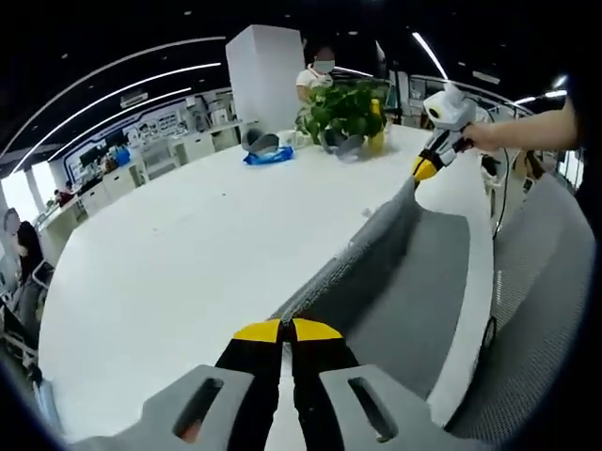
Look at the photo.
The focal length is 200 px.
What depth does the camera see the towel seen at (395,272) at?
21.1 cm.

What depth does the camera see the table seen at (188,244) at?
32.8 cm.

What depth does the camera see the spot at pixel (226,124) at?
293.1 cm.

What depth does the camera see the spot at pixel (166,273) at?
27.0 cm.

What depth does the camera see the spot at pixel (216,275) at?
26.2 cm.

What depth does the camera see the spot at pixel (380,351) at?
13.9 cm.

